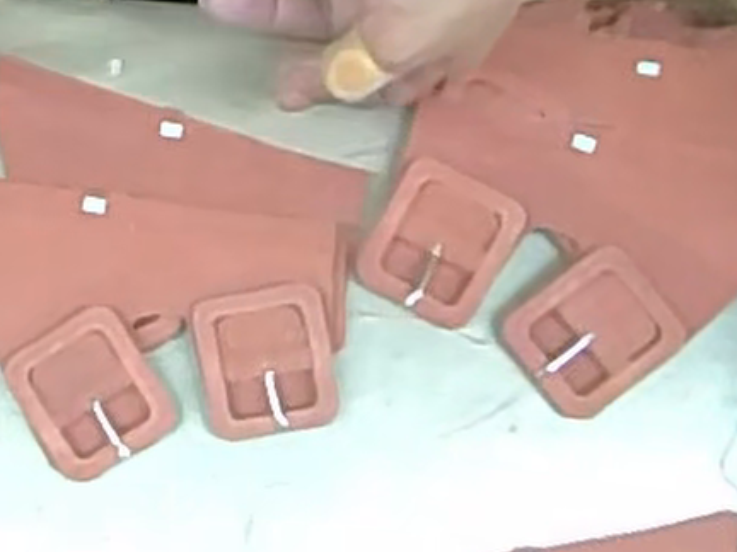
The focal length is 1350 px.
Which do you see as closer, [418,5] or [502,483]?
[418,5]

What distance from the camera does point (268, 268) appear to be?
1.557 feet

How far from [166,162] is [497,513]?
6.80 inches

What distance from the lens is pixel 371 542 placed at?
479mm

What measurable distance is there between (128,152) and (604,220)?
172mm

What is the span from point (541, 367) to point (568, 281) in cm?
3.2

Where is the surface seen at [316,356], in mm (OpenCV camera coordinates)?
(-19, 28, 474)

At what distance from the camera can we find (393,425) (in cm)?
49.2

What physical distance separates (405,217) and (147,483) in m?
0.133

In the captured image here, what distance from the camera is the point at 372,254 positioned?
0.493 metres

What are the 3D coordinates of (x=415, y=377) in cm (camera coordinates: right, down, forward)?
(1.6, 3.7, 49.6)

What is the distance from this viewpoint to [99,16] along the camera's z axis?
505 mm

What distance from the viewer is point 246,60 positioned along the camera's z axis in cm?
51.5

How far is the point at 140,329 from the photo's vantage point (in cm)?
47.7

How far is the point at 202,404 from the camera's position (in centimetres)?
48.2

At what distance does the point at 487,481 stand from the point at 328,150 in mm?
135

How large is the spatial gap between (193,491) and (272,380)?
0.049 meters

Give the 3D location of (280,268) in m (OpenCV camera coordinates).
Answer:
(-0.031, -0.003, 0.475)

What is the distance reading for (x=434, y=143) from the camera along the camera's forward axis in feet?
1.639
